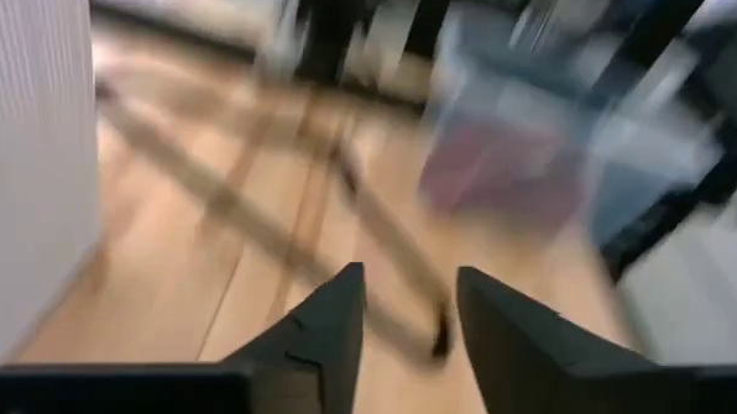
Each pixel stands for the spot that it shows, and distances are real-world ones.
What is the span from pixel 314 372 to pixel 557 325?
0.141ft

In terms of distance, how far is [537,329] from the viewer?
6.9 cm

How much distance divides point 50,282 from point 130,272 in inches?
2.16

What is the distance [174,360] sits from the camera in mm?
263

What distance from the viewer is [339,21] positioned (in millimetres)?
483

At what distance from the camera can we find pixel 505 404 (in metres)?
0.076

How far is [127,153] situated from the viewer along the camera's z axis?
376 mm

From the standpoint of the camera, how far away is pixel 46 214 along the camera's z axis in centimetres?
21.8

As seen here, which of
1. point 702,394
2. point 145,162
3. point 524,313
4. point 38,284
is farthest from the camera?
point 145,162

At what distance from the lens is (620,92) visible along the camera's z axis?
1.561 ft

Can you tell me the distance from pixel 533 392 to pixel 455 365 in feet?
0.909

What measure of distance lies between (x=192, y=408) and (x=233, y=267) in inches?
11.96

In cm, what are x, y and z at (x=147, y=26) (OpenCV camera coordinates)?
(-28.9, -23.7, 52.8)

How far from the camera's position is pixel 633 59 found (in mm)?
470

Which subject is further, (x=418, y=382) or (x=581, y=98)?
(x=581, y=98)

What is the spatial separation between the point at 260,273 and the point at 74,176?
14.4 centimetres

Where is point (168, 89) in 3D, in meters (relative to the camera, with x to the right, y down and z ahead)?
(-0.231, -0.136, 0.467)

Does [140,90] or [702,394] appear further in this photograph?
[140,90]

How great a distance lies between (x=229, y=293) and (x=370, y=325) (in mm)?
113

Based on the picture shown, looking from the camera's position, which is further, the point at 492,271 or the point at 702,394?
the point at 492,271

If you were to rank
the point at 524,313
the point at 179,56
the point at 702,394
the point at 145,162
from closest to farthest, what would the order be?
the point at 702,394, the point at 524,313, the point at 145,162, the point at 179,56

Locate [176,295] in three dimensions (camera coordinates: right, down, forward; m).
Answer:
(-0.140, 0.065, 0.293)

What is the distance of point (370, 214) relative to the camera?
41.8 cm
